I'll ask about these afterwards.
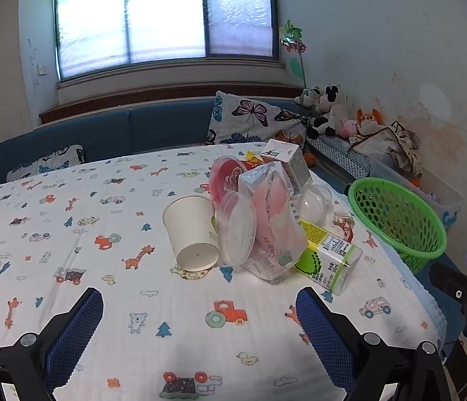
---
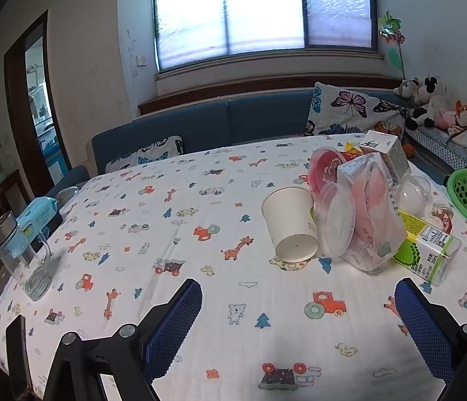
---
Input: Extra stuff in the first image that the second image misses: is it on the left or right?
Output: right
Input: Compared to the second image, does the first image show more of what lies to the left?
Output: no
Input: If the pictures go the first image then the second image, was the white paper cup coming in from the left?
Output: yes
